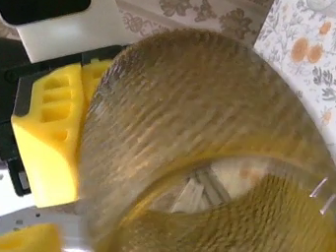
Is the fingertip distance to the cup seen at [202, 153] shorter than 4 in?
Yes.

